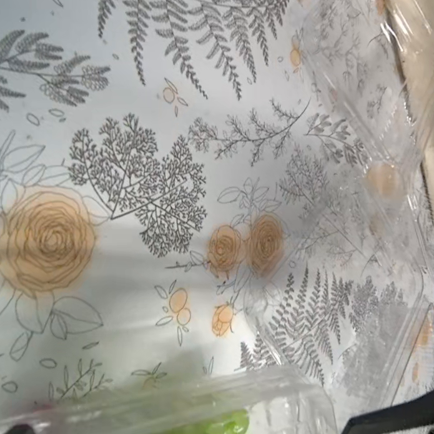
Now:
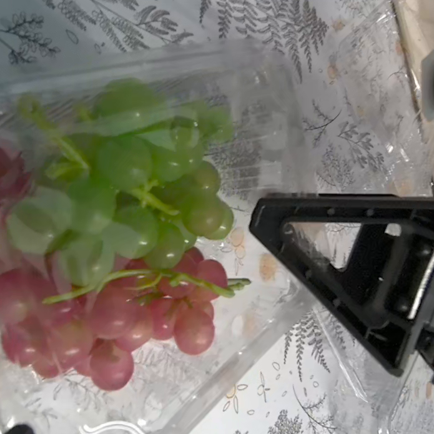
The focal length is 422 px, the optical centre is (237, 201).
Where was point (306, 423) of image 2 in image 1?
out of view
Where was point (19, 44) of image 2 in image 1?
out of view
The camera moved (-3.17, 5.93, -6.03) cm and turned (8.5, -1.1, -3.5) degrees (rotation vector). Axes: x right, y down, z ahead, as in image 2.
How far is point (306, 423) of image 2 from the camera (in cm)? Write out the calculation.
In image 1: out of view, so can't triangulate
Depth by eye: about 33.4 cm
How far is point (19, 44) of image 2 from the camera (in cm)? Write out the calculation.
In image 1: out of view, so can't triangulate
Depth by eye: about 18.1 cm
